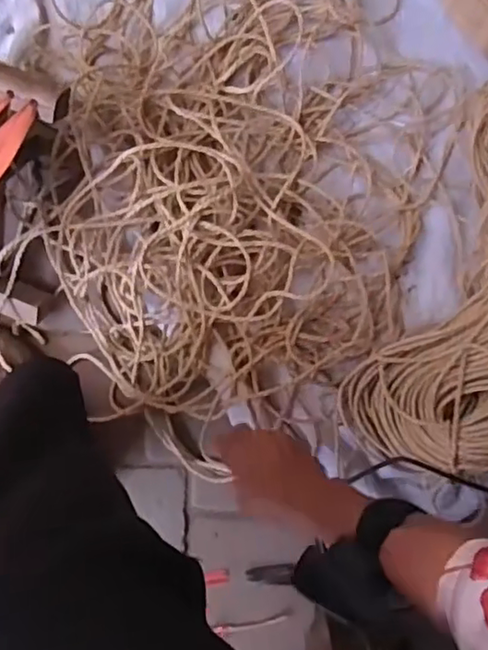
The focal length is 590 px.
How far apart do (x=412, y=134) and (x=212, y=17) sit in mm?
282

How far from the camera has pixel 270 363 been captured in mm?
662

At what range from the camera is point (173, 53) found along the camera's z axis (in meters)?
0.691

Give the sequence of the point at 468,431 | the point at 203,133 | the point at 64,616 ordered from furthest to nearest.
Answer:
the point at 203,133
the point at 468,431
the point at 64,616

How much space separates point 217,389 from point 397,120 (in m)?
0.380

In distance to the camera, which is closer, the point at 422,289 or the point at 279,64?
the point at 279,64

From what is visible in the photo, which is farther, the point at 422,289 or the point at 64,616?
the point at 422,289

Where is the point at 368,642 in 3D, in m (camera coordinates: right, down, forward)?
(0.136, 0.344, 0.681)

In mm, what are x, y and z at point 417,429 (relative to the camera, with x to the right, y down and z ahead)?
(179, 105, 625)

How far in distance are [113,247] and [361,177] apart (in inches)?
11.53

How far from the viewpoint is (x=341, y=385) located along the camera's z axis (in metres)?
0.664

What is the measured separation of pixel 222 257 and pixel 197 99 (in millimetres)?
203

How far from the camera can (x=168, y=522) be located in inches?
27.52

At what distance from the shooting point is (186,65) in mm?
693

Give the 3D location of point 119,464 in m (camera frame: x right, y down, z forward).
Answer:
(-0.144, 0.157, 0.698)

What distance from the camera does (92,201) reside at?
2.085ft

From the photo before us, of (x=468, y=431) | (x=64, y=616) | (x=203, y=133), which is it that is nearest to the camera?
(x=64, y=616)

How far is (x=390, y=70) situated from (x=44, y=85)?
39.6 cm

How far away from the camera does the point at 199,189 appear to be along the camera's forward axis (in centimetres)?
63.6

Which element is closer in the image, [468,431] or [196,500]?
[468,431]

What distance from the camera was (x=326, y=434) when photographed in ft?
2.181

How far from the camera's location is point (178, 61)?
0.694 meters

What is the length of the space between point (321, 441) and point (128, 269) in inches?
11.07
